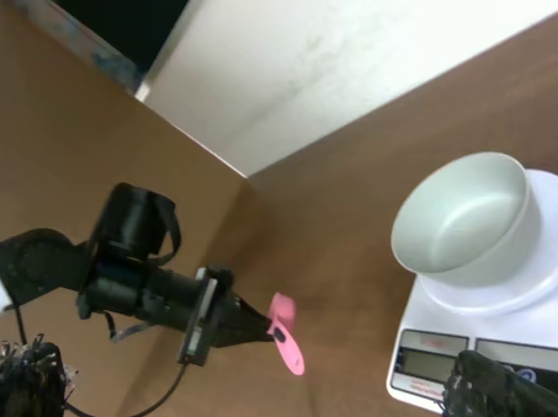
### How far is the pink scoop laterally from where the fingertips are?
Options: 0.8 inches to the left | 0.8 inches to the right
0.8 inches to the right

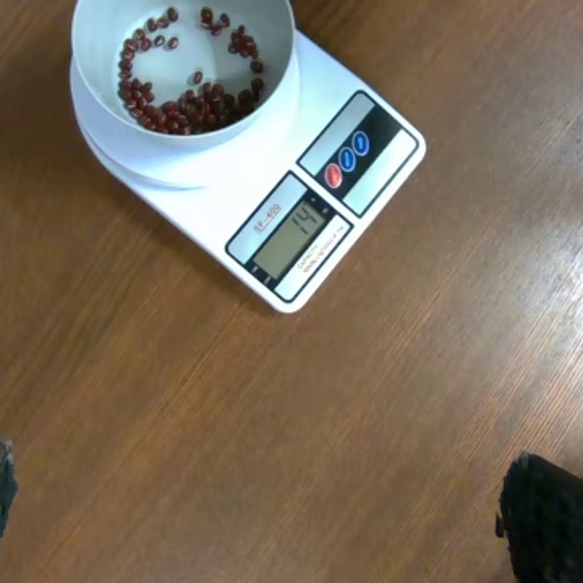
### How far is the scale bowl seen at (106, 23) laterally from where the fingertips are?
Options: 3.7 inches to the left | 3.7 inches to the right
3.7 inches to the left

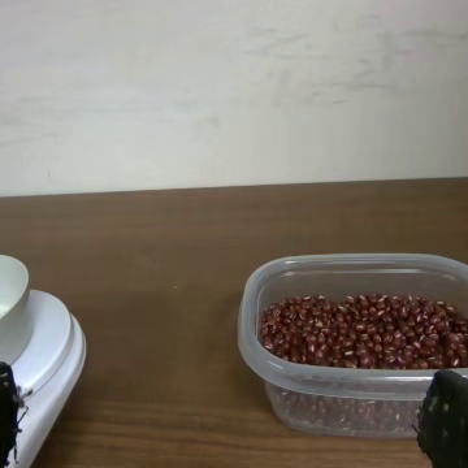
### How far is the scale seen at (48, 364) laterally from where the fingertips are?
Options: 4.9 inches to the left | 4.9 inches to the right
4.9 inches to the left

